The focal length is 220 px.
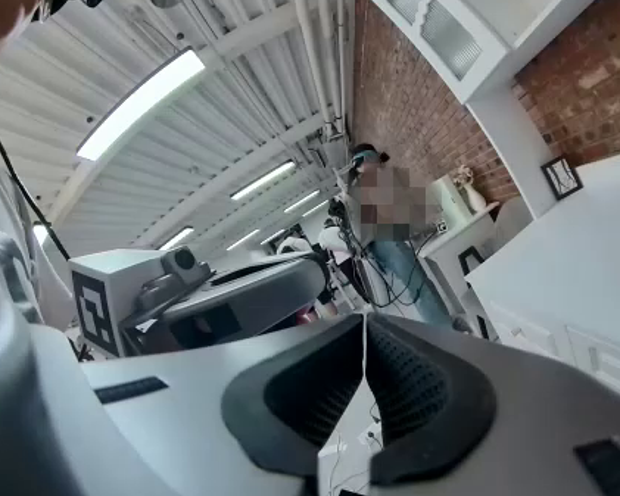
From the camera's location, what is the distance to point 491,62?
1.091ft

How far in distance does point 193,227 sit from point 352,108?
141.69 inches

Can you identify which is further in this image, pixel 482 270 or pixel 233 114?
pixel 233 114

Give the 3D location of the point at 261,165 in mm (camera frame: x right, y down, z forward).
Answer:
(-902, -1423, 3845)

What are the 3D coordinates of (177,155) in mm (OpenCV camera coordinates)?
(-1693, -1063, 2551)

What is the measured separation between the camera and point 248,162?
347.2 cm

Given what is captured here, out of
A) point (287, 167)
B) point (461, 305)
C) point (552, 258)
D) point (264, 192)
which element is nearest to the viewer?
point (552, 258)

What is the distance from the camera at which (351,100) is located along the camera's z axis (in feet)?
8.355

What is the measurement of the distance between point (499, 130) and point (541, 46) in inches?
12.71

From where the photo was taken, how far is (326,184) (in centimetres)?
435.2

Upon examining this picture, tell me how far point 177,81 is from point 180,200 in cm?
281.7

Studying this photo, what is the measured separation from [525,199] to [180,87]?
2149mm

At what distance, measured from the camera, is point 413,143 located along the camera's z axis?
172.9cm

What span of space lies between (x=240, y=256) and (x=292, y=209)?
1.517m

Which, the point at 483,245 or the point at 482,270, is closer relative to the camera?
the point at 482,270

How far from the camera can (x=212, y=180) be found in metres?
3.590

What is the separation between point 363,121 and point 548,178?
8.685 feet

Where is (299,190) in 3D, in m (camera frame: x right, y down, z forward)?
(-0.229, -1.134, 4.419)

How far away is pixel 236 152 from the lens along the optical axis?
3.206m

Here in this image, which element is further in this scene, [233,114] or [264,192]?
[264,192]

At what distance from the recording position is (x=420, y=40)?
51.3cm

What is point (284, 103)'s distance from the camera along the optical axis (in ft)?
8.543

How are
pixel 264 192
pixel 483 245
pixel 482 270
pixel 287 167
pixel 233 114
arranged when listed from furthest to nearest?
1. pixel 264 192
2. pixel 287 167
3. pixel 233 114
4. pixel 483 245
5. pixel 482 270
